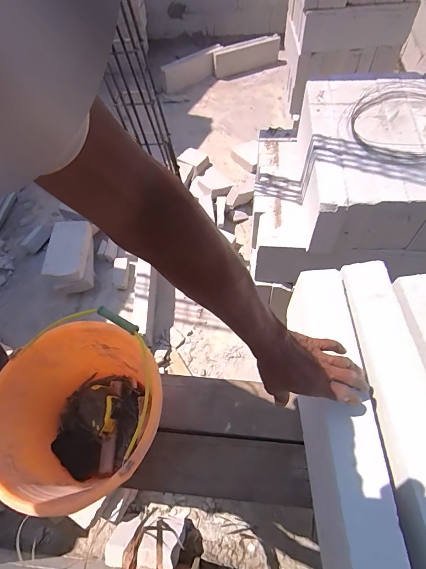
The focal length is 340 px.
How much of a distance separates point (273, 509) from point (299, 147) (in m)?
1.402

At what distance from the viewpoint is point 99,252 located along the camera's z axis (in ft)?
6.262

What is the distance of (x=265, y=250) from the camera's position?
108.2 cm

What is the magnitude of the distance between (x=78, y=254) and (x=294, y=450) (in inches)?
61.40

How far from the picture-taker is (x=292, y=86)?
6.675 ft

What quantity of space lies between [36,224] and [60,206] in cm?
18.5

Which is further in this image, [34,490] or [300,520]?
[300,520]

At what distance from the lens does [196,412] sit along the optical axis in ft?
2.351

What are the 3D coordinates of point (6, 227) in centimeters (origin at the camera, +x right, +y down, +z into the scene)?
(-125.0, -33.4, 203.3)

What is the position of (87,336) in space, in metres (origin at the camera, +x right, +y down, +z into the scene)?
(-0.236, 0.099, 0.619)

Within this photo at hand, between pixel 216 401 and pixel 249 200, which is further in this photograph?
pixel 249 200

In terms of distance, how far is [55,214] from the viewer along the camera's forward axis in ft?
6.482

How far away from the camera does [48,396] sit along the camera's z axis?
65.6 centimetres

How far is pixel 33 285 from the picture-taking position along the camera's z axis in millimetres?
1906

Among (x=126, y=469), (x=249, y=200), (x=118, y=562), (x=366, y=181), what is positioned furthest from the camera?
(x=249, y=200)

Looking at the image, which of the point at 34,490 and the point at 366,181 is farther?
the point at 366,181

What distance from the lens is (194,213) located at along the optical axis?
289 mm

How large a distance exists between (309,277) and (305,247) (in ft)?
1.375

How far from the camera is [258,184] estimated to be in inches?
47.97

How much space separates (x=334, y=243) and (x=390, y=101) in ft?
1.522

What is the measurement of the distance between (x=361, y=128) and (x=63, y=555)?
1791mm

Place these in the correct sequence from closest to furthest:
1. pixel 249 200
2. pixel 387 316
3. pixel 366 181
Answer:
pixel 387 316
pixel 366 181
pixel 249 200

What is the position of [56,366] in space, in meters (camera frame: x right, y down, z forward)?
(-0.307, 0.162, 0.641)
